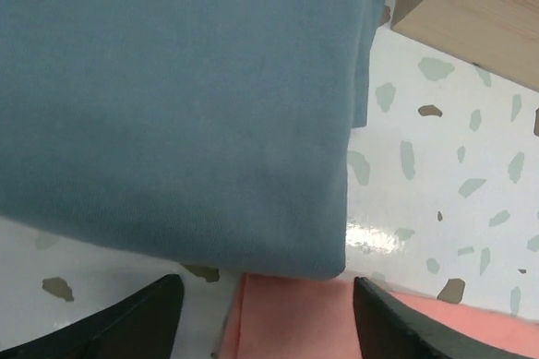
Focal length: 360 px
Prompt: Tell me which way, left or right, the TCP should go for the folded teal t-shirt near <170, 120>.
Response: left

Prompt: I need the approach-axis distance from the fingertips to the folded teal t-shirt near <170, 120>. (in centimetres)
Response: 1.4

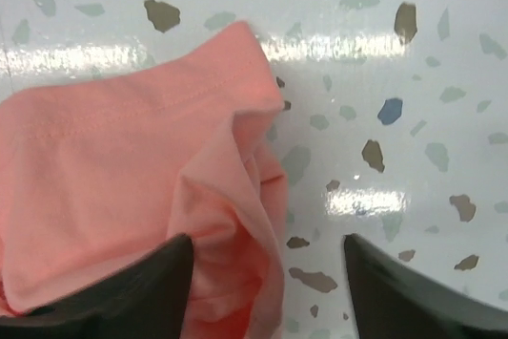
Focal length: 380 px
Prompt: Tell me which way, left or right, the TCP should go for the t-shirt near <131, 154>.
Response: left

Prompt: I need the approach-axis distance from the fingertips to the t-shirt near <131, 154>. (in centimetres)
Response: 5.0

